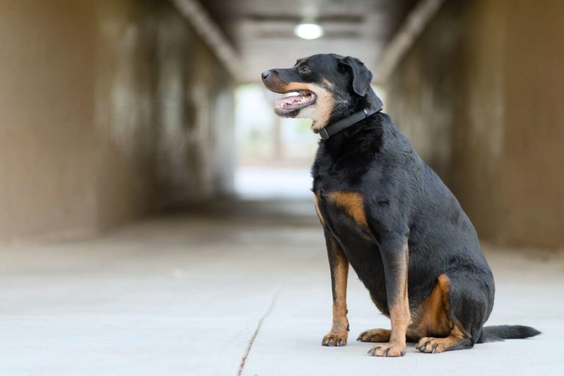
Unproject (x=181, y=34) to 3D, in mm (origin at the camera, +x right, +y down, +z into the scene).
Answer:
(-2217, -3378, 18047)

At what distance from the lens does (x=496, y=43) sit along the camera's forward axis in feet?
35.5

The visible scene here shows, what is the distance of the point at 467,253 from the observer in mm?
3867

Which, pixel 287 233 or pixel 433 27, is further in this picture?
pixel 433 27

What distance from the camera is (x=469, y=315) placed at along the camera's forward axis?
378 cm

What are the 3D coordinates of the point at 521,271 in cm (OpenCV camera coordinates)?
(225, 79, 774)

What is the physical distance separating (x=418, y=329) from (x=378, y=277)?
1.11 ft

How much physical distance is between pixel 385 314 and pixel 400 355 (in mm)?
295

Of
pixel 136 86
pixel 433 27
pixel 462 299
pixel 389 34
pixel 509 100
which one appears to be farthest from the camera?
pixel 389 34

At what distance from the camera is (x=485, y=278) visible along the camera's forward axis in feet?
12.6

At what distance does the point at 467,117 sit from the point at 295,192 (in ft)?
41.9

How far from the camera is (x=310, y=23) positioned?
18672 millimetres

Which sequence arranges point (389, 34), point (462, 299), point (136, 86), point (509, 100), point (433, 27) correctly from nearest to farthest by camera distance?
point (462, 299) < point (509, 100) < point (136, 86) < point (433, 27) < point (389, 34)

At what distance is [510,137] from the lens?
33.7 feet

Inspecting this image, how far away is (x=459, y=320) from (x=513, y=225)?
6611 millimetres

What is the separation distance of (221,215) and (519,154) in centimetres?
681

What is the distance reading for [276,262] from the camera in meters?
8.41

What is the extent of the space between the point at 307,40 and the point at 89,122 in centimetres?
1117

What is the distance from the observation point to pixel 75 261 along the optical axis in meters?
8.21

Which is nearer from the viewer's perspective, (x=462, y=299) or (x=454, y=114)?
(x=462, y=299)

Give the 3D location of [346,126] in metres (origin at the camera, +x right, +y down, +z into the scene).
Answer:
(0.31, -0.29, 3.88)

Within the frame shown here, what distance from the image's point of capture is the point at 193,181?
66.0 feet

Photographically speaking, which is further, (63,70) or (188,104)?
(188,104)
